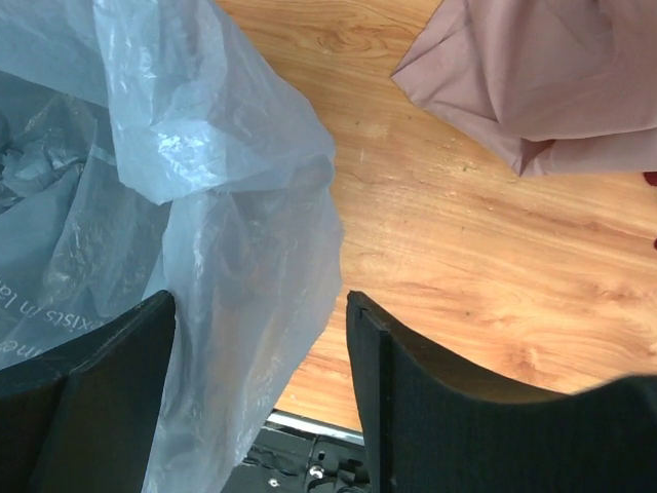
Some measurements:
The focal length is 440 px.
**Which way is the bag at pixel <89, 153> from the gripper, left or right? Reply in plain English.**
To center on the bag at pixel <89, 153>, the arm must translate left.

**how far is the pink cloth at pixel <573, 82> away from the gripper tips
Reply in plain English.**
Right now, the pink cloth is 289 millimetres from the gripper tips.

**Forward gap along the gripper's axis between gripper tips and the bag at pixel <89, 153>? Reply in plain English.**
Along the gripper's pointing direction, the bag at pixel <89, 153> lies ahead of the fingertips by 182 millimetres.

